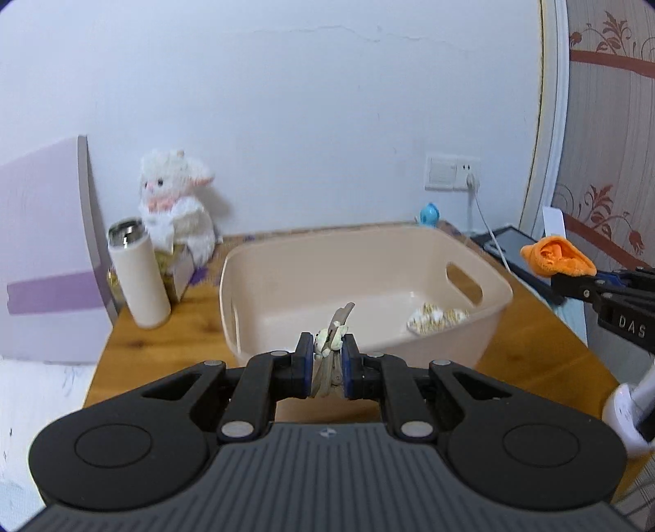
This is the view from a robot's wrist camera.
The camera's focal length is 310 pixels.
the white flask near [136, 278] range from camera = 354 mm
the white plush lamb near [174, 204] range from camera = 490 mm
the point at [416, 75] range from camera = 566 mm
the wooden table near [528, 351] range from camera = 356 mm
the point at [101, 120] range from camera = 455 mm
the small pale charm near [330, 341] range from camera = 138 mm
